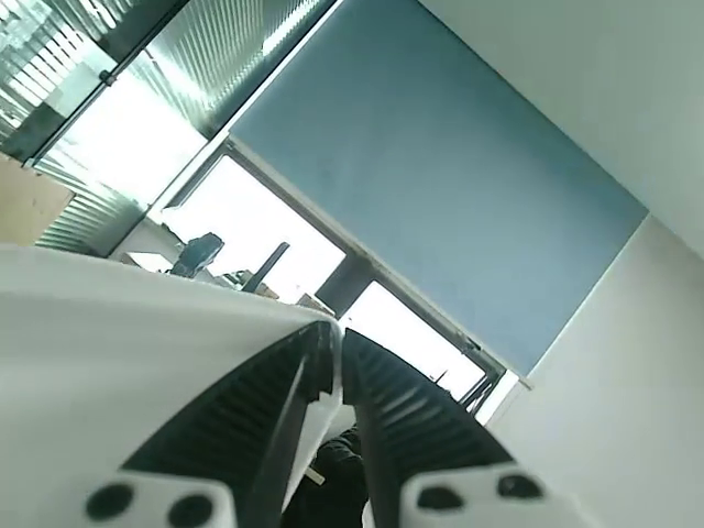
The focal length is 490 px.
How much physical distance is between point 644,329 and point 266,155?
2149 millimetres

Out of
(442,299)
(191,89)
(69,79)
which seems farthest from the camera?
(442,299)

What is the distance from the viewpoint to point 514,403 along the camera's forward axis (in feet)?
8.597

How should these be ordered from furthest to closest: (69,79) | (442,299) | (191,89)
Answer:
(442,299) → (191,89) → (69,79)

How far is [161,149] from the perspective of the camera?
2.156 meters

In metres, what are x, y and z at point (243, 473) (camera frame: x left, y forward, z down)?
(0.020, 0.082, 0.035)

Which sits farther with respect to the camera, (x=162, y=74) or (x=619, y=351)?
(x=619, y=351)

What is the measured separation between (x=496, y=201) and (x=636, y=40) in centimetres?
91.8

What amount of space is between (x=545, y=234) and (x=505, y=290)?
0.338 metres

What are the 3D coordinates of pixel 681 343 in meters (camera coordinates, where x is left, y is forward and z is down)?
(-1.705, 2.663, 0.424)

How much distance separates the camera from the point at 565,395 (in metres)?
2.637

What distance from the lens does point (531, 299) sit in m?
2.467

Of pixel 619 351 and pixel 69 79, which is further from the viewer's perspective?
pixel 619 351

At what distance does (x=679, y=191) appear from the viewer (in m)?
2.170

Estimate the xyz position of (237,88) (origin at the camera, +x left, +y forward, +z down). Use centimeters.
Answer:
(56.4, 223.4, -79.0)

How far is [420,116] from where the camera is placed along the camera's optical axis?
2367 millimetres

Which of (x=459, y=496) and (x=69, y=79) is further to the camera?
(x=69, y=79)

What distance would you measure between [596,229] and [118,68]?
2.190m

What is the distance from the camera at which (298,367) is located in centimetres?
11.2

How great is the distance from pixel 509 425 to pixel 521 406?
0.118 m

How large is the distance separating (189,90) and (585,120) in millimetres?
1669

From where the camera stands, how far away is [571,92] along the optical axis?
2065 millimetres

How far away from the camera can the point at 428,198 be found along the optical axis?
2.390 m
